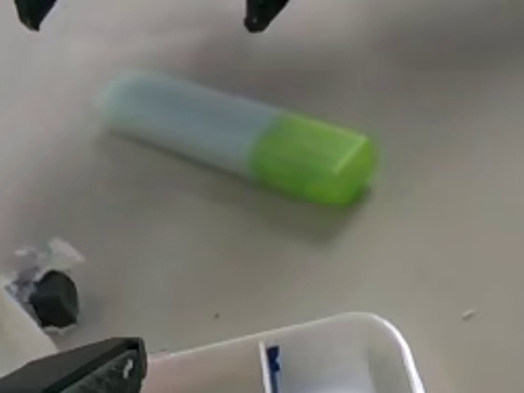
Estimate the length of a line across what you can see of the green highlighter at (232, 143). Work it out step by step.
True size ≈ 2.6 cm
Edge pixels: (225, 168), (247, 99)
Apparent size = √((247 − 225)² + (168 − 99)²) = 72 px
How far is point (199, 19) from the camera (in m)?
0.337
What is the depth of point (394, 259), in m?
0.241
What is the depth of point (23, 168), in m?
0.293
